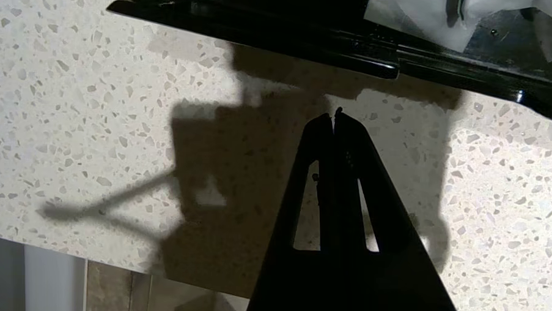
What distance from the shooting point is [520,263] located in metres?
0.170

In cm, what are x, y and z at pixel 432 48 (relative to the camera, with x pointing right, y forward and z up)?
(5.7, 14.0, 3.9)

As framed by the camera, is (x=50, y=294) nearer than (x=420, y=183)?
No

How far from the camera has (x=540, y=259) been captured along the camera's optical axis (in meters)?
0.168

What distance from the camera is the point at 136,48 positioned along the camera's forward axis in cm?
16.7

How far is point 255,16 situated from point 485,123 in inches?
3.98

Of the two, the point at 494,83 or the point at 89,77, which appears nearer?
the point at 494,83

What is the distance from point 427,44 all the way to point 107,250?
17.8cm

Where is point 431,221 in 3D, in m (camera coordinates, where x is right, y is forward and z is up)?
(0.069, 0.171, -0.029)

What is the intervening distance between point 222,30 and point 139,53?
68mm

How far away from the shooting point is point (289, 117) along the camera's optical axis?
167 mm

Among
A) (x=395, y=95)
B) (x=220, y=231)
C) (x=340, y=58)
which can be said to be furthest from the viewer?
(x=220, y=231)

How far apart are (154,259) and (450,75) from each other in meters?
0.161

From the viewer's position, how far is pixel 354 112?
0.532 feet

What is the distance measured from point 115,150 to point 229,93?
0.062m

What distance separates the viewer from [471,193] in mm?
165

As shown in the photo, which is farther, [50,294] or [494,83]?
[50,294]

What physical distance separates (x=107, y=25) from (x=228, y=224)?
0.101 meters

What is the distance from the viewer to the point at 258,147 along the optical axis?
17.4 centimetres

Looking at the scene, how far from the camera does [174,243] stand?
0.644 feet

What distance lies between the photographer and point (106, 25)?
0.166 meters

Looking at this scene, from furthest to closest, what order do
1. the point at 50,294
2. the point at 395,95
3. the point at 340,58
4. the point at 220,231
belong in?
the point at 50,294 > the point at 220,231 > the point at 395,95 > the point at 340,58

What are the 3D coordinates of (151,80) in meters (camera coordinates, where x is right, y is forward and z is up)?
(-0.053, 0.171, 0.032)
